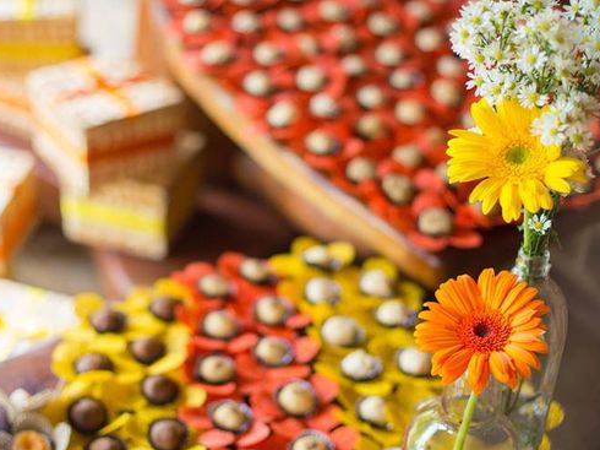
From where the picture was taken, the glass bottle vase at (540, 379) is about 130.5 centimeters away.
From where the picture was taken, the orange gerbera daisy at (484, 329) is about 113.5 centimeters away.
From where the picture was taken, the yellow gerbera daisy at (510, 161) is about 113.2 centimeters away.
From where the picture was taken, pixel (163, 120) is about 183.6 centimeters away.
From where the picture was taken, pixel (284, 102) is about 170.7 centimeters away.
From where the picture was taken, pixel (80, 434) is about 139.5 centimeters away.
